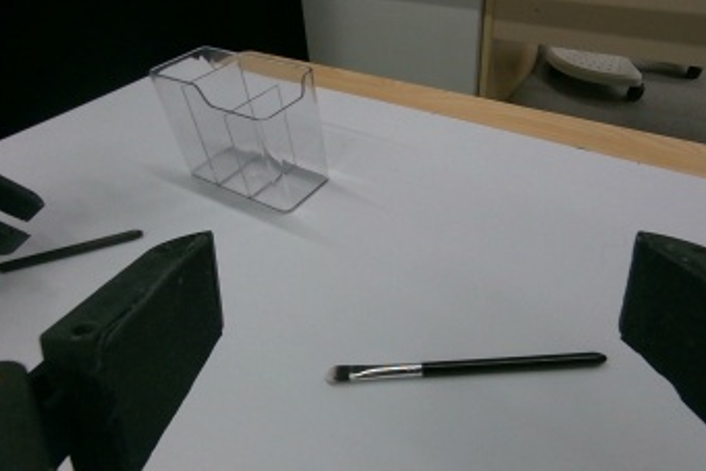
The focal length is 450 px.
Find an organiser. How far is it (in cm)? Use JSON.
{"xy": [237, 96], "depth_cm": 38.4}
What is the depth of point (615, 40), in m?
1.279
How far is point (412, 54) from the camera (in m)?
1.591
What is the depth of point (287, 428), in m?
0.233
